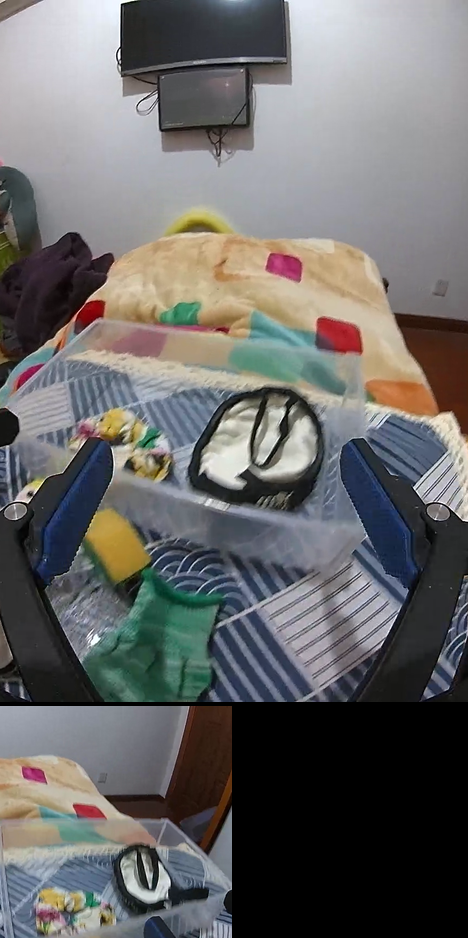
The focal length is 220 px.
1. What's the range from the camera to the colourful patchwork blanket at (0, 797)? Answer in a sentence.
Its depth is about 558mm.
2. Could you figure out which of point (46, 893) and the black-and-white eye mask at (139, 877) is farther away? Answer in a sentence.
That would be the black-and-white eye mask at (139, 877).
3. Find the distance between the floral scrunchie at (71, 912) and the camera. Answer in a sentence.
It's about 214mm away.
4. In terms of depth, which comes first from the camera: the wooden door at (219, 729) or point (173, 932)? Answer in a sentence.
Point (173, 932) is the nearer one.
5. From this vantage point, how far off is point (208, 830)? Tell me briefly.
Close to 1388mm.
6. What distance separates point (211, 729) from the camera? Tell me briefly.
Maybe 1872mm.
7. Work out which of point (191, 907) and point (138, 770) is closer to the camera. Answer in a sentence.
It looks like point (191, 907) is nearer.
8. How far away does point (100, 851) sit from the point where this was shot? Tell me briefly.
Roughly 332mm.
